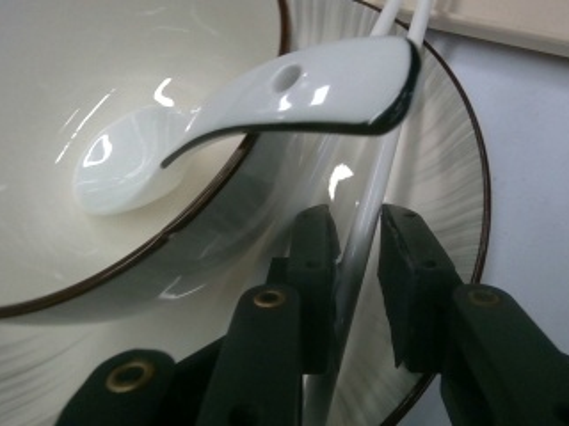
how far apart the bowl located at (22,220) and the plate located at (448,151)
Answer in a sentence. The distance is about 136 mm.
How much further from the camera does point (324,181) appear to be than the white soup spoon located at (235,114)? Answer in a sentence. I'd say 70 mm.
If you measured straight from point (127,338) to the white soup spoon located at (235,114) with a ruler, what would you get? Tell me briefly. Looks like 103 mm.
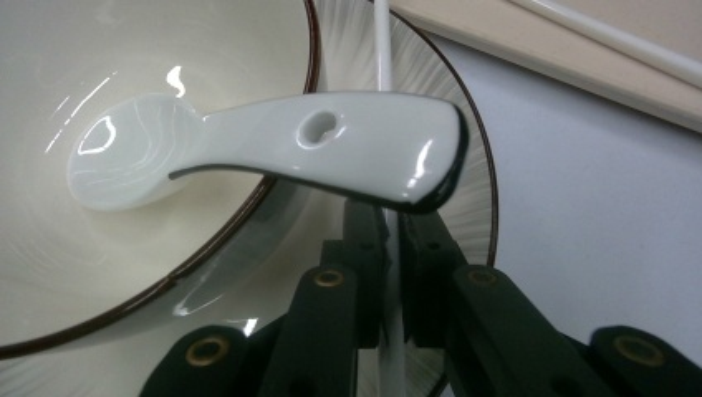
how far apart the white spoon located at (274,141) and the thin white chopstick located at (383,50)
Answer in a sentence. The distance is about 91 mm.
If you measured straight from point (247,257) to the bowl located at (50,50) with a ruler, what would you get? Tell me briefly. Looks like 96 mm.
